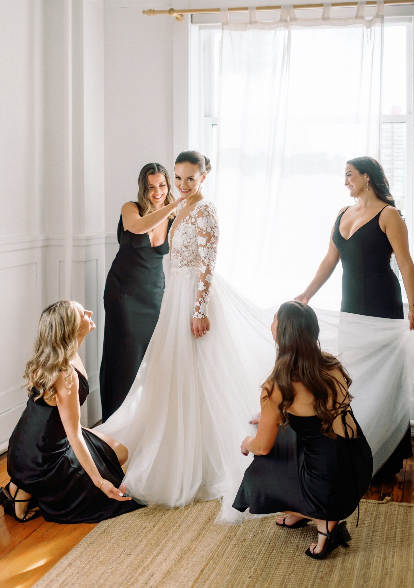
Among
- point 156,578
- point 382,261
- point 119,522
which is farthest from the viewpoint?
point 382,261

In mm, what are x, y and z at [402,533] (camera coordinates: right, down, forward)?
(805, 985, 2264)

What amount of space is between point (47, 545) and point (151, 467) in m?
0.53

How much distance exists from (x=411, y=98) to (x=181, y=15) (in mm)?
1491

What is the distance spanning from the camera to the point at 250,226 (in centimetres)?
336

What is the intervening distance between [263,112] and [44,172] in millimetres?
1411

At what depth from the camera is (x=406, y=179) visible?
3377 mm

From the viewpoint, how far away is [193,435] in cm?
251

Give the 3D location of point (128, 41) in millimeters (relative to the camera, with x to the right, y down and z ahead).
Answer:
(-503, -1622, 3537)

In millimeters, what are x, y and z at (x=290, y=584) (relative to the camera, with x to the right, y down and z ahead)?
(294, 1016, 1927)

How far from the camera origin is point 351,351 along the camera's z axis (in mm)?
2572

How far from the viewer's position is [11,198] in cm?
313

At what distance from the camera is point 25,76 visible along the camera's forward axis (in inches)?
127

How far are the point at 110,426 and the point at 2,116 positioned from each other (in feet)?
5.85

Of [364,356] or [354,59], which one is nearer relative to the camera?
[364,356]

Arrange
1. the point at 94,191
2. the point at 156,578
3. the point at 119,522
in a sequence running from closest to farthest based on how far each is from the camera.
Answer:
the point at 156,578 → the point at 119,522 → the point at 94,191

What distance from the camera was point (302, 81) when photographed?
10.6 ft

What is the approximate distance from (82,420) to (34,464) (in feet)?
4.00

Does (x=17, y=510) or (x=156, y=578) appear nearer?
(x=156, y=578)

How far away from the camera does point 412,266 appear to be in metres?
2.70

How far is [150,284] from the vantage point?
10.6 ft

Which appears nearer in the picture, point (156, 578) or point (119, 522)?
point (156, 578)

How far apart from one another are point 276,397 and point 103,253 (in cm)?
203
